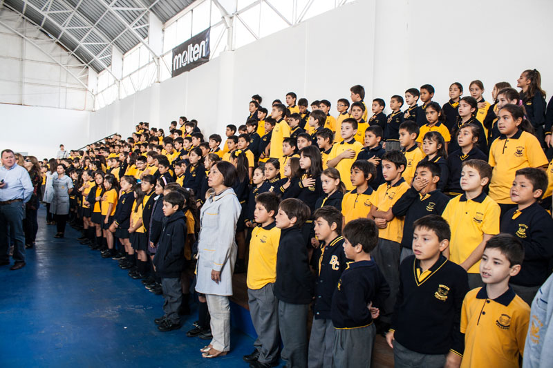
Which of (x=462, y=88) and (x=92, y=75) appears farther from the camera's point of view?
(x=92, y=75)

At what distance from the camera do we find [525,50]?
497 cm

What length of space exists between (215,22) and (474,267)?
1183cm

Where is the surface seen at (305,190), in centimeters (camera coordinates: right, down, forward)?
(31, 8, 419)

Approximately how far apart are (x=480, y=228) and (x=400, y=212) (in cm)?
71

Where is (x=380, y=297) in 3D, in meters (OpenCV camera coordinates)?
(0.67, 0.74, 2.48)

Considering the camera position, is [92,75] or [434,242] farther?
[92,75]

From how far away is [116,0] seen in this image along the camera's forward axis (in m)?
15.5

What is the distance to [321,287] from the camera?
276 cm

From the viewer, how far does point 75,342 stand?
3.60m

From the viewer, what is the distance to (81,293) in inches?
196

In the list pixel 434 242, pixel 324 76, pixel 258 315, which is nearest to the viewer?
pixel 434 242

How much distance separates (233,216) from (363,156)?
183 cm

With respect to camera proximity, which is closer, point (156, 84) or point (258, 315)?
point (258, 315)

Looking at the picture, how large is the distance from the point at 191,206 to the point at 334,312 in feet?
8.98

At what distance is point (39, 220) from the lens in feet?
36.4

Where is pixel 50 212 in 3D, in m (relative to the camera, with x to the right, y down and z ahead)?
(-6.25, 0.80, 10.62)

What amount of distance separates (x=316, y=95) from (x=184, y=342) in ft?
19.1

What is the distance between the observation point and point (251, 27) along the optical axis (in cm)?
1052

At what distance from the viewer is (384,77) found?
6.15m

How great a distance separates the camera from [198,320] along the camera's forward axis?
3.97m

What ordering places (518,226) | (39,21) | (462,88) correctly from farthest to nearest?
(39,21)
(462,88)
(518,226)

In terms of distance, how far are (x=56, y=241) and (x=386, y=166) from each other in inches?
293
